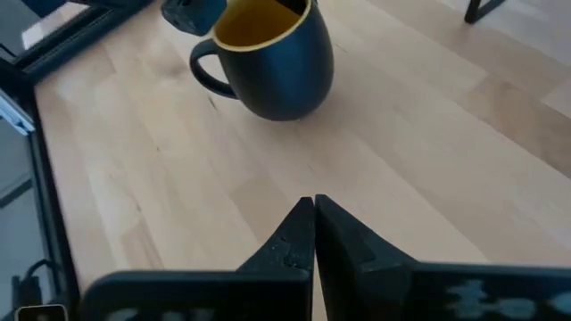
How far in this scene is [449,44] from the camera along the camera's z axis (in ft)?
1.040

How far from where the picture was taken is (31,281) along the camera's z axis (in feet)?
0.979

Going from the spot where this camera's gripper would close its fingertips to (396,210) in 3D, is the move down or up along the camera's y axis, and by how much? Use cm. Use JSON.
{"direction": "down", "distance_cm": 2.6}

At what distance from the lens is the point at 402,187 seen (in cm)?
26.6

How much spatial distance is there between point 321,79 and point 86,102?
15.26 inches

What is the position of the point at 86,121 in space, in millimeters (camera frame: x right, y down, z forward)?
(-290, -57, 425)

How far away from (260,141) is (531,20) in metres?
0.311

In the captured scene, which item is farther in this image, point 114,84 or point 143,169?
point 114,84

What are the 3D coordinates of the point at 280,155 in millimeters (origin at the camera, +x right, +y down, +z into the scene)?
(-5, -5, 313)

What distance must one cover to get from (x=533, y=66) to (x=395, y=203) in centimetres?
19.2

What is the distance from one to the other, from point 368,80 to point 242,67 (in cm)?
15.6

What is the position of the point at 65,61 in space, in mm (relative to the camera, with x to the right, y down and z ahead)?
(-382, -173, 506)

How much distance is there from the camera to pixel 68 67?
50.2 centimetres

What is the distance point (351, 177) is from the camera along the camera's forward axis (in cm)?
28.2

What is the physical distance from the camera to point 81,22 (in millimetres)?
510

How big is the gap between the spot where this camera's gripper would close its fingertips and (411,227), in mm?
174

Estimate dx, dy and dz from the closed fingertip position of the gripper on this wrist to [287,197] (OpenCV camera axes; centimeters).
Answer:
(-0.9, 1.8, 18.2)

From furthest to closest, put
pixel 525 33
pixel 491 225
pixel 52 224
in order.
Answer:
pixel 52 224, pixel 525 33, pixel 491 225

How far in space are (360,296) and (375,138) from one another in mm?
249

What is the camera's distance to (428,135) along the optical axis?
279 millimetres

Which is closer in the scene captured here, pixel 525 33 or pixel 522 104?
pixel 522 104

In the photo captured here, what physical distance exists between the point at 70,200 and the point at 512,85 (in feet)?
1.676

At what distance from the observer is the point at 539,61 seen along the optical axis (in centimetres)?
28.2

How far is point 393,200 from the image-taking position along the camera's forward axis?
0.263 metres

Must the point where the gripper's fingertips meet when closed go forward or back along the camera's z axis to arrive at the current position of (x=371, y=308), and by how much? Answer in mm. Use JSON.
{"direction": "back", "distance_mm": 54}

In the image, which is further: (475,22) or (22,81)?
(22,81)

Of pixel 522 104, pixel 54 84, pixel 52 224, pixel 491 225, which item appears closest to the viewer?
pixel 491 225
